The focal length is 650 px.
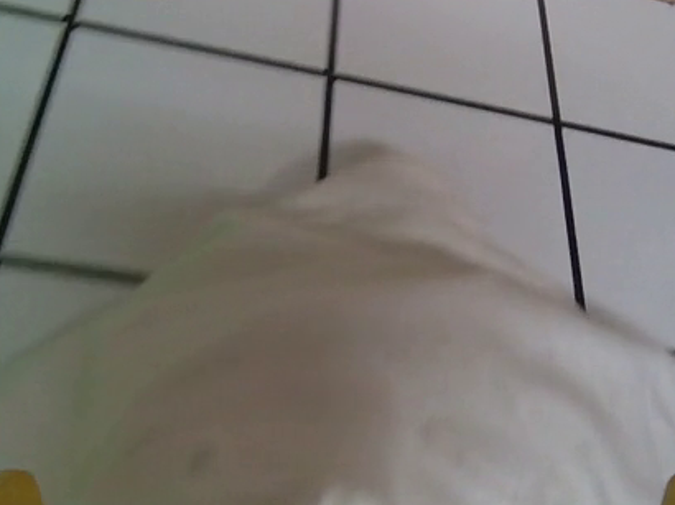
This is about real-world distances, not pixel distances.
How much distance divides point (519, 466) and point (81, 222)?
15.9 centimetres

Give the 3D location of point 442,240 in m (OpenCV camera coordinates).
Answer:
(0.038, -0.004, 0.236)

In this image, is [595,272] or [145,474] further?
[595,272]

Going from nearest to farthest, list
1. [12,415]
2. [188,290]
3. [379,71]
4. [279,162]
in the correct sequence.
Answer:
[12,415] → [188,290] → [279,162] → [379,71]

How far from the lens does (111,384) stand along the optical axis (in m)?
0.187

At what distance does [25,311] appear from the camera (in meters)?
0.191

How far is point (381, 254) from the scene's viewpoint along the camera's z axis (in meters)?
0.228

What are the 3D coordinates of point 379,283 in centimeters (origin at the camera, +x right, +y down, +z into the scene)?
(1.4, 1.1, 22.3)

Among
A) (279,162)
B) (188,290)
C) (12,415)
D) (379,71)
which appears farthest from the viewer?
(379,71)

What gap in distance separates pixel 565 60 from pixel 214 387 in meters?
0.217

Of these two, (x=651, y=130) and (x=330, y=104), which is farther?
(x=651, y=130)

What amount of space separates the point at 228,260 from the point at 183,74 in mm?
78

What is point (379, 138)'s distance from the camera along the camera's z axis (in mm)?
251

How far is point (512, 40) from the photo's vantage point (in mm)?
296

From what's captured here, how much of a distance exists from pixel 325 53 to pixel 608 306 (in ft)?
0.486

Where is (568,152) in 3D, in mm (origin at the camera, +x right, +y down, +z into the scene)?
(97, -42, 272)

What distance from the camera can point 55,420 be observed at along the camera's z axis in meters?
0.179

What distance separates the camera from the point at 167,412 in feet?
0.613

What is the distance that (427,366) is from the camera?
0.212 m

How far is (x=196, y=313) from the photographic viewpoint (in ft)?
0.665

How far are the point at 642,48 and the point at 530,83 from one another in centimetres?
7.4

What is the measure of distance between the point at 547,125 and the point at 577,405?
0.121 m

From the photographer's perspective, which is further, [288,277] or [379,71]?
[379,71]
